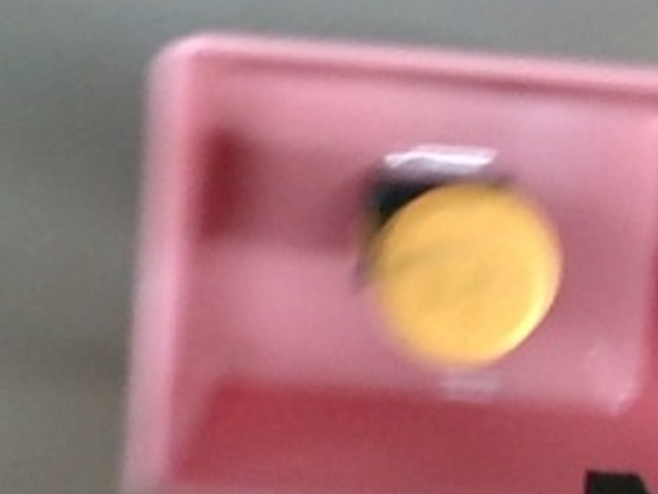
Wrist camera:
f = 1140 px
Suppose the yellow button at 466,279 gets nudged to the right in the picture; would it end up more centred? No.
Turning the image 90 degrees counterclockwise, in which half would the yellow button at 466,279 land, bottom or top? Top.
